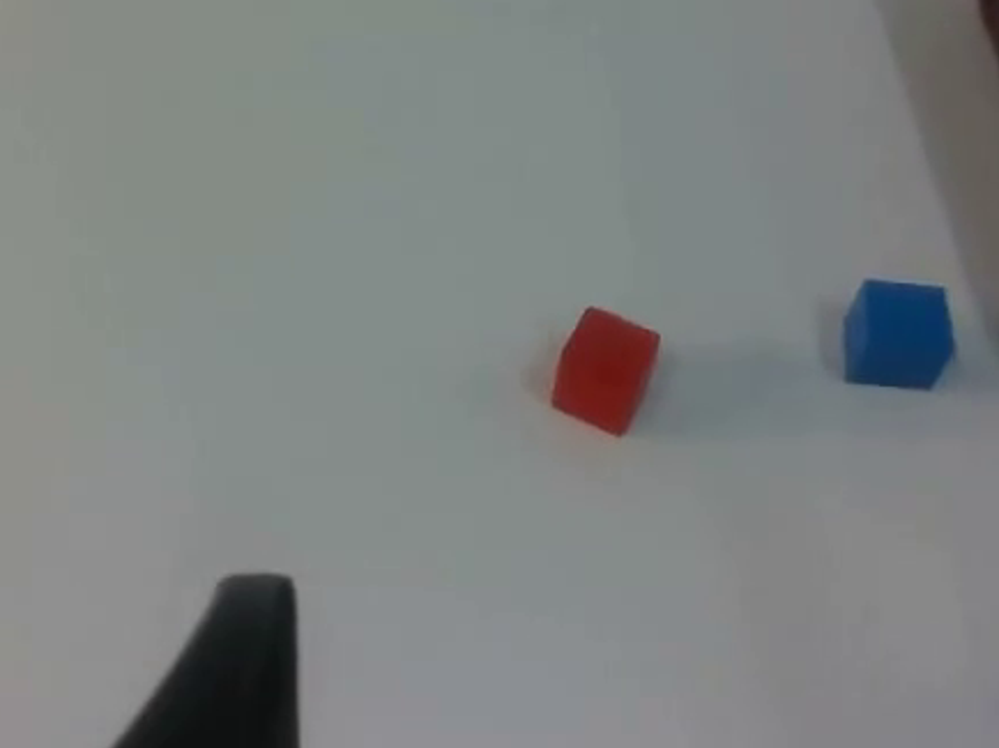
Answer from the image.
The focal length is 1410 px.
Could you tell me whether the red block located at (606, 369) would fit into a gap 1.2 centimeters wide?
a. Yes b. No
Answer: b.
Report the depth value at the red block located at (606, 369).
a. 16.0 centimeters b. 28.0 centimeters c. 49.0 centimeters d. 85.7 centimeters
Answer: c.
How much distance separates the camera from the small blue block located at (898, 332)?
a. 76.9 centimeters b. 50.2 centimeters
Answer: b.
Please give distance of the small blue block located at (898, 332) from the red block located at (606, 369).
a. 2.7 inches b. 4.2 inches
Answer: b.
